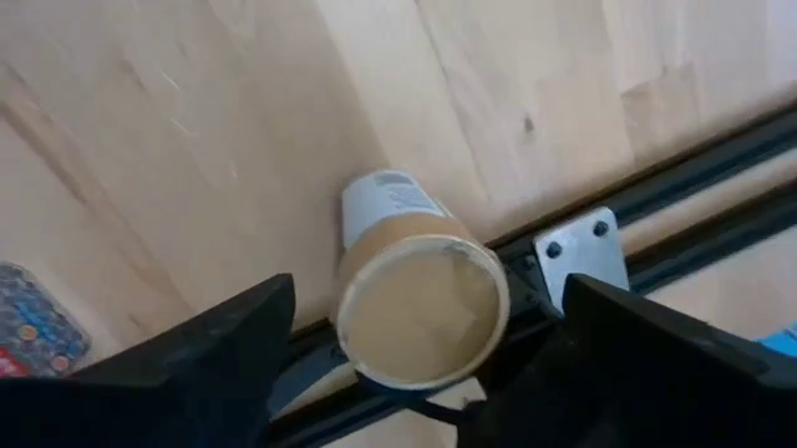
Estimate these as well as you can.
fingertip-to-tan-topped jar located at 421,305 lateral offset (centimeters) ... left: 0.3
the metal bracket located at 579,249 left or right of hand ... right
the black rail located at 668,187 left or right of hand ... right
distance from camera to the tan-topped jar located at 421,305 (centimeters) ... 13.3
